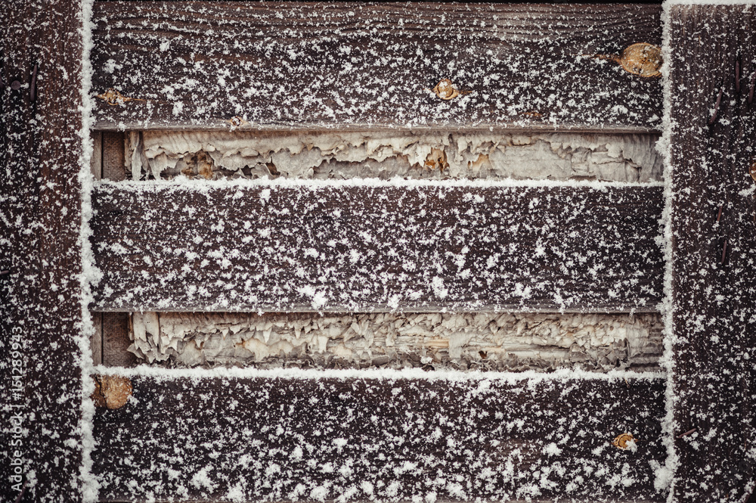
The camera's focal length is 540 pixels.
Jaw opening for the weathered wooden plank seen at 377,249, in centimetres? That'd be about 9.6cm.
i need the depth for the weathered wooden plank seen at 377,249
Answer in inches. Depth: 16.6in.
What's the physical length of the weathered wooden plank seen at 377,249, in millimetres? Probably 440mm.
